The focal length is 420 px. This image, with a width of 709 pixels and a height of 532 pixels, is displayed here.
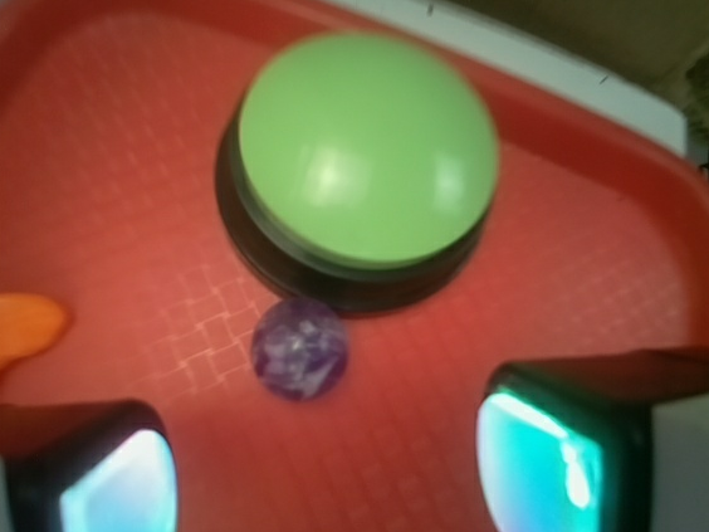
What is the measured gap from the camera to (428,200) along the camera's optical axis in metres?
0.11

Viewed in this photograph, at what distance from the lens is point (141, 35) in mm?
149

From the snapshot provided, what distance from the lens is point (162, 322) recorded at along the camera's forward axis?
12.1 centimetres

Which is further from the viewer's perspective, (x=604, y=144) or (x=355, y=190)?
(x=604, y=144)

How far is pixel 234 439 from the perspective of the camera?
0.12m

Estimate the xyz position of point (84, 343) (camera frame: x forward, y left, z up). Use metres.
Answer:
(0.115, 0.080, -0.023)

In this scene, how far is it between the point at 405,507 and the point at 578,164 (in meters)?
0.14

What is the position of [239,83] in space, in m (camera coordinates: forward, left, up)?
(0.149, 0.042, 0.067)

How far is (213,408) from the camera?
0.12 metres

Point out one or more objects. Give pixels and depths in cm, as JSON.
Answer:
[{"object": "orange crescent slice", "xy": [0, 335], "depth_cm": 10.3}, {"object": "small shiny dark-purple ball", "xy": [302, 349], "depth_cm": 9.9}, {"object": "green-topped button", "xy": [366, 146], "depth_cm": 10.5}]

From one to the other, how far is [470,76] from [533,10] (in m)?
0.07

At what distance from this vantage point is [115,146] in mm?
134

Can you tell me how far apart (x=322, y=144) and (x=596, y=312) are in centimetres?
11.4

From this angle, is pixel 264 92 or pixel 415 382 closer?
pixel 264 92

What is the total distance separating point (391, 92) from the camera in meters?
0.11

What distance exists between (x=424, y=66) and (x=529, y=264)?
0.08 meters

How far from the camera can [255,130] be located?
0.11 metres

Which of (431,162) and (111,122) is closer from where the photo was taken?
(431,162)
